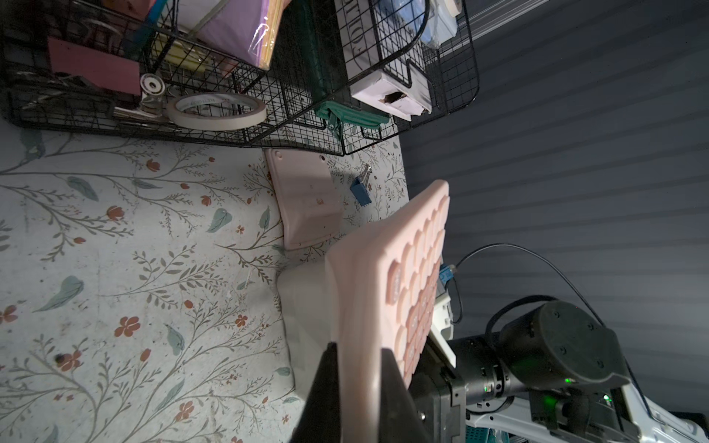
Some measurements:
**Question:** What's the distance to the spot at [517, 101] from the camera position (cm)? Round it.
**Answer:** 63 cm

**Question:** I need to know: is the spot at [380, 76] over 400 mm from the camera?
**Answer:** No

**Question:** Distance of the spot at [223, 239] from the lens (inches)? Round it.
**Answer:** 11 in

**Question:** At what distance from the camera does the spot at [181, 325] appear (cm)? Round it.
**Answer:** 25 cm

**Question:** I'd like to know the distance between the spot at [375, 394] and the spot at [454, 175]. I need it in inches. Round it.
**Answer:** 29 in

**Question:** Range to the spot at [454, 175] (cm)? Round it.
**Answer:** 73 cm

